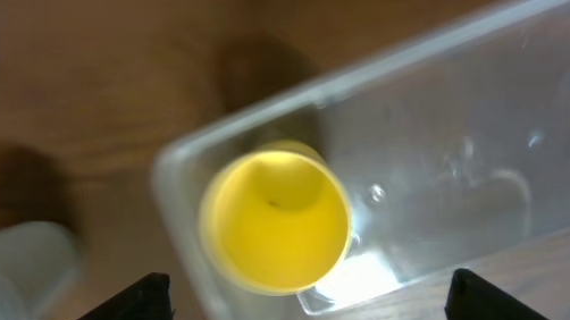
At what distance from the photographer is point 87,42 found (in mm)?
281

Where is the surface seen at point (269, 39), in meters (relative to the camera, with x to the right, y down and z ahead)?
(-0.011, -0.088, 0.270)

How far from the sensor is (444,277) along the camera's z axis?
0.29 m

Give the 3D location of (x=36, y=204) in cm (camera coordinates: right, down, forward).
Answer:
(-20.3, 3.7, 31.0)

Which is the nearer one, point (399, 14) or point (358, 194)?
point (399, 14)

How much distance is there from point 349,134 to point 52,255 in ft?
0.79

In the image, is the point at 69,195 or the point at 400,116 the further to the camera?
the point at 69,195

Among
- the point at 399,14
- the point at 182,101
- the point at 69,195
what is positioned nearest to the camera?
the point at 399,14

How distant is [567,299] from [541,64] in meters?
0.19

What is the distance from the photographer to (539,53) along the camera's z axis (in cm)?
25.5

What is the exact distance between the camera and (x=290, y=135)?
0.28m

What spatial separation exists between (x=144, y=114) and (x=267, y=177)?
0.11 metres

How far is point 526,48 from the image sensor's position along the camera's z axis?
0.836ft

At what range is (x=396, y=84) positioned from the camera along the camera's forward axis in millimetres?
267

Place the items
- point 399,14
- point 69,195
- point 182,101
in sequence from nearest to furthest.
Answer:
point 399,14
point 182,101
point 69,195

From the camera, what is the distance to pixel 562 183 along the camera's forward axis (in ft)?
0.89

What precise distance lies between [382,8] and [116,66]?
0.661ft

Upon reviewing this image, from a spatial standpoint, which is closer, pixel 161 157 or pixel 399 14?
pixel 399 14

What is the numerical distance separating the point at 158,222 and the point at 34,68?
0.496ft

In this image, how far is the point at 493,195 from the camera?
0.28 m

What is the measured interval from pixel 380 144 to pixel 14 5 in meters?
0.29

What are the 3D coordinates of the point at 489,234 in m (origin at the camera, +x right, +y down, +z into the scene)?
(0.161, 0.059, 0.282)

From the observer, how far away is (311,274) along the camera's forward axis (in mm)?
207
